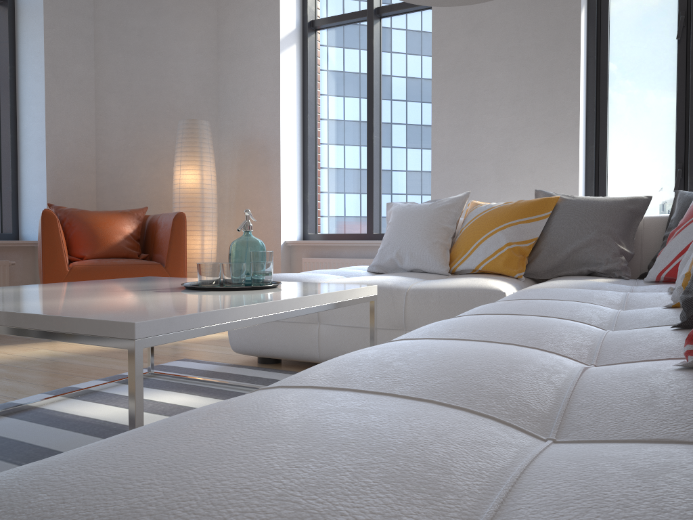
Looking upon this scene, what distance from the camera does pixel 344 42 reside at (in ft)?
16.8

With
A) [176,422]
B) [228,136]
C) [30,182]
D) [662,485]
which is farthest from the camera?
[228,136]

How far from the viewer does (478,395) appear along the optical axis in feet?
2.27

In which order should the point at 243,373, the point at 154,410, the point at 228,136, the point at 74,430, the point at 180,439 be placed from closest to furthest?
the point at 180,439 < the point at 74,430 < the point at 154,410 < the point at 243,373 < the point at 228,136

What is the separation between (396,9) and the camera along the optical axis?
4.83 metres

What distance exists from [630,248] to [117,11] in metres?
4.35

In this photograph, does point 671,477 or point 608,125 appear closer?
point 671,477

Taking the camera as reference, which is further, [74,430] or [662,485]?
[74,430]

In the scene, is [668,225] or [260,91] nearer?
[668,225]

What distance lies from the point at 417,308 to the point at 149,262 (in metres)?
2.20

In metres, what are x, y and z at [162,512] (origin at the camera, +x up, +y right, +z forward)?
(-0.15, -0.11, 0.37)

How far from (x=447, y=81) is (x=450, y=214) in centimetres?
152

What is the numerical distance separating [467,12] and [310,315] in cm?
266

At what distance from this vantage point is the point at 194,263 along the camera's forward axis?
15.4ft

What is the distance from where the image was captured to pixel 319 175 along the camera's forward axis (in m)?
5.29

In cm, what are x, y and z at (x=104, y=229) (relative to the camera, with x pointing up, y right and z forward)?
(21, -164, 407)

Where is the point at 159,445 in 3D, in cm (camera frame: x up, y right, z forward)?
(-15, -15, 49)

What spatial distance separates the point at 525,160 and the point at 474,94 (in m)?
0.59

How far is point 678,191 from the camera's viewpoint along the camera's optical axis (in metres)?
2.85

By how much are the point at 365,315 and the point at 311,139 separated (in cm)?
302

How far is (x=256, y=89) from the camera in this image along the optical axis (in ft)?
16.4

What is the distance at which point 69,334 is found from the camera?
1.23 metres

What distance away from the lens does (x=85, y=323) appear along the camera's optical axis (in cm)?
120
